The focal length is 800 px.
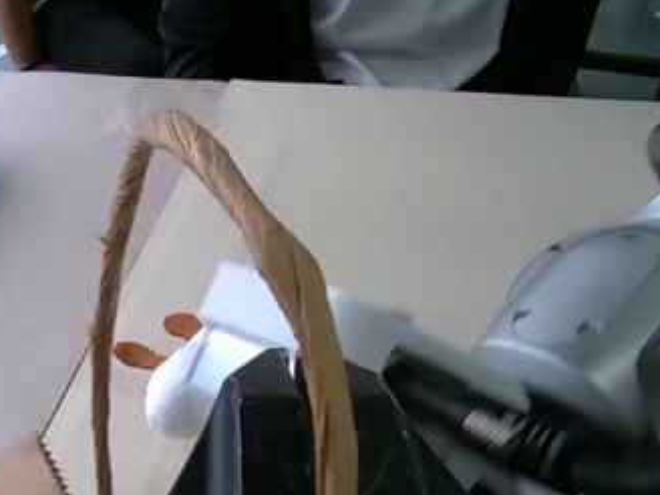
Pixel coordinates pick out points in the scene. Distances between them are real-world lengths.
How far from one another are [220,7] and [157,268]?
0.52 metres

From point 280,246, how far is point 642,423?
136 millimetres

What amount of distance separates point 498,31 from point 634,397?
83.9 cm

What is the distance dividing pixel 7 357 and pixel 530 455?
0.31 metres

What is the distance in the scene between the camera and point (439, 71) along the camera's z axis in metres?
0.96

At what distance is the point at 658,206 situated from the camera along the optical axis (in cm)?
23.8

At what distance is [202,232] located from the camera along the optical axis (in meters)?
0.49

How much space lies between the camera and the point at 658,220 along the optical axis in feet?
0.75

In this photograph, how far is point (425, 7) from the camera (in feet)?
3.09

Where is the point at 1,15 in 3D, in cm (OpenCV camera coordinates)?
(-48.6, -34.5, 116.6)

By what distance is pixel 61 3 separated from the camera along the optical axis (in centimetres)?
119.6

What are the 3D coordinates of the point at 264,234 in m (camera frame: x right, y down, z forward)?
(-0.006, -0.001, 0.075)

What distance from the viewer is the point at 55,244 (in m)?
0.48

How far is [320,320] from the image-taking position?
71 mm

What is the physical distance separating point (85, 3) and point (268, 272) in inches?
48.63

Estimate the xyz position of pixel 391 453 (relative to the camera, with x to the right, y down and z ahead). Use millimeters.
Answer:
(5, 18, 69)

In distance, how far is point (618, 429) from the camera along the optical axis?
176 mm
